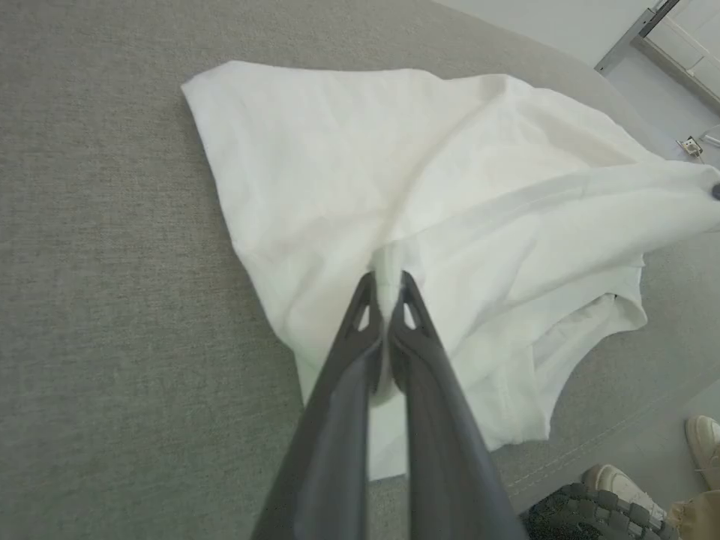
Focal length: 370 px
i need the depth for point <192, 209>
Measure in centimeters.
17.8 cm.
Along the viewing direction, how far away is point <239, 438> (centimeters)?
14.9 cm.
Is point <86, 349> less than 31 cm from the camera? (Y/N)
Y.
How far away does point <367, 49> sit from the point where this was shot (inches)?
11.8 in.
